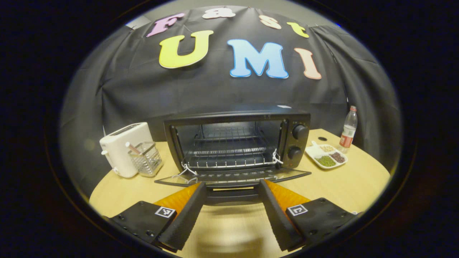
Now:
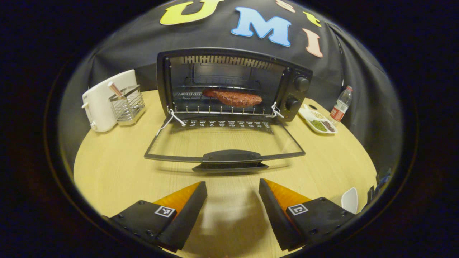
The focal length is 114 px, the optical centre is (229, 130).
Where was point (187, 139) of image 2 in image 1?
hidden
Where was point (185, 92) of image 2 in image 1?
[194, 151]
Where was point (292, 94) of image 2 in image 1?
[292, 145]
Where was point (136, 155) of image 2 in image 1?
hidden
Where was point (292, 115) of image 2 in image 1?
[296, 162]
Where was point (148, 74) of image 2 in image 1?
[161, 124]
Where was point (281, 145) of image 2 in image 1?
hidden
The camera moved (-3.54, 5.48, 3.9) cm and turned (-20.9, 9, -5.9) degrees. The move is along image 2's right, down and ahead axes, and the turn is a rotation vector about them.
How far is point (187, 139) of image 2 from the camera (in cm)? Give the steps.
Match in image 1: hidden, so can't triangulate
Estimated depth ≈ 22.7 cm
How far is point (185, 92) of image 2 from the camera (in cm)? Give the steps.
Match in image 1: (194, 151)
Lens distortion: too large to triangulate
Estimated depth ≈ 30.5 cm
